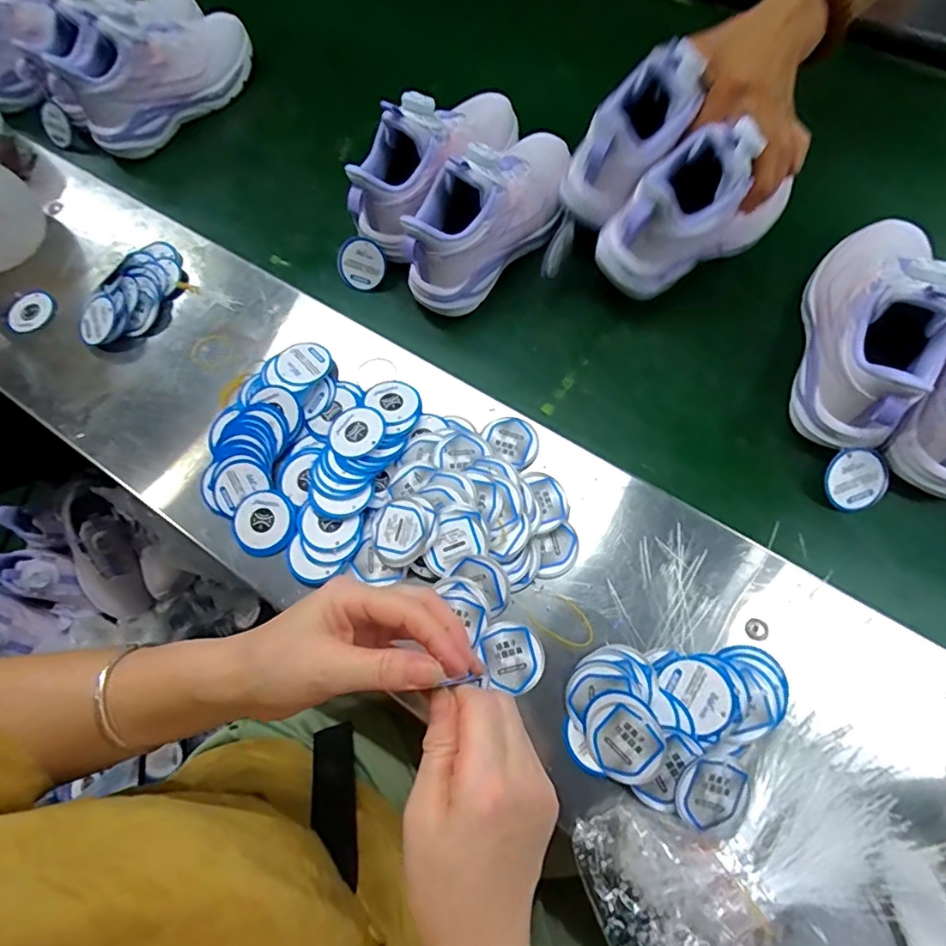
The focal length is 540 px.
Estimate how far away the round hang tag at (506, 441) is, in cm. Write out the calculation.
Edge pixels: (485, 426), (535, 457)
Real size ≈ 4.9 cm
Apparent size = √((535 - 485)² + (457 - 426)²) = 59 px
Distance = focal length · real size / apparent size = 540 · 4.9 / 59 = 44.8 cm
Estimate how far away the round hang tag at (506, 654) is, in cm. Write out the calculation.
Edge pixels: (510, 622), (510, 695)
Real size ≈ 5.1 cm
Apparent size = 695 - 622 = 73 px
Distance = focal length · real size / apparent size = 540 · 5.1 / 73 = 37.7 cm
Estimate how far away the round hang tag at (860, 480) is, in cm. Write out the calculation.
Edge pixels: (822, 479), (889, 479)
Real size ≈ 5.2 cm
Apparent size = 889 - 822 = 67 px
Distance = focal length · real size / apparent size = 540 · 5.2 / 67 = 41.9 cm
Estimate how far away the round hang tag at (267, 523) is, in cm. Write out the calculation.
Edge pixels: (263, 490), (263, 557)
Real size ≈ 5.4 cm
Apparent size = 557 - 490 = 67 px
Distance = focal length · real size / apparent size = 540 · 5.4 / 67 = 43.5 cm
